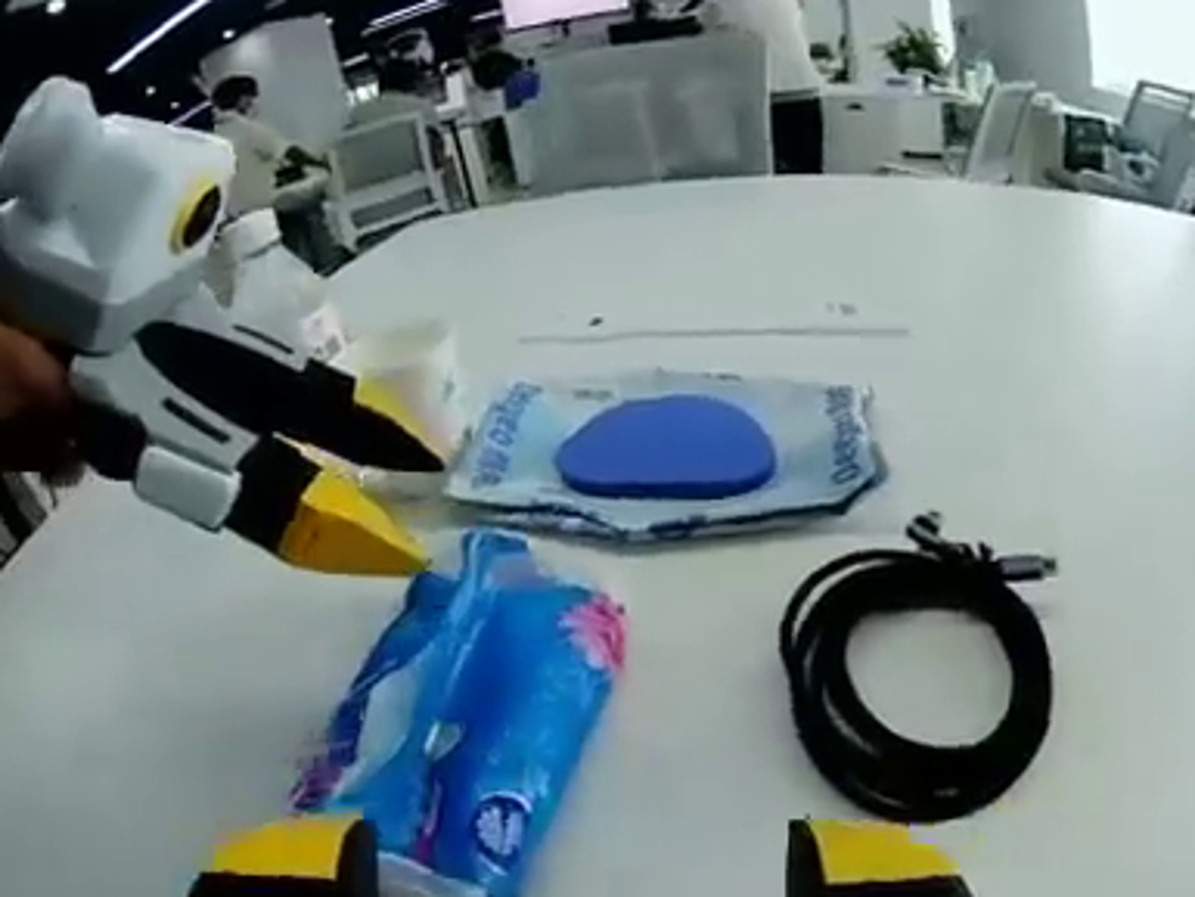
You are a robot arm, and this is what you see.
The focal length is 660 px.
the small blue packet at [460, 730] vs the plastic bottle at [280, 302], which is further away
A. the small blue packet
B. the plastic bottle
B. the plastic bottle
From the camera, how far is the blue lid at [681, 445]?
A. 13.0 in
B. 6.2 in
A. 13.0 in
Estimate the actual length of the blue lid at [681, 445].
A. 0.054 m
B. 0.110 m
B. 0.110 m
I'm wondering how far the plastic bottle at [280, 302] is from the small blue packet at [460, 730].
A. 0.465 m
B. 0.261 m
B. 0.261 m
